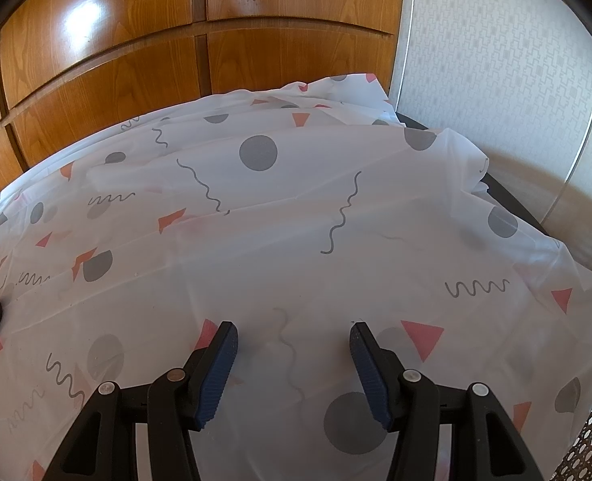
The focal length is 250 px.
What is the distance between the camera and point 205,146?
0.197 metres
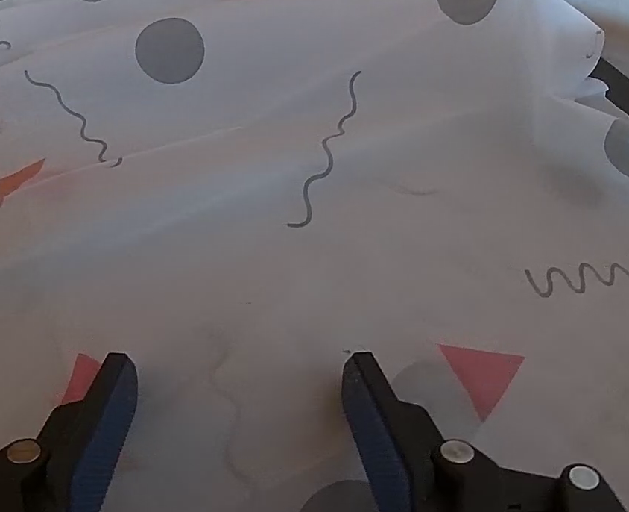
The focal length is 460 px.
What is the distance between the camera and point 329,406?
0.121 metres
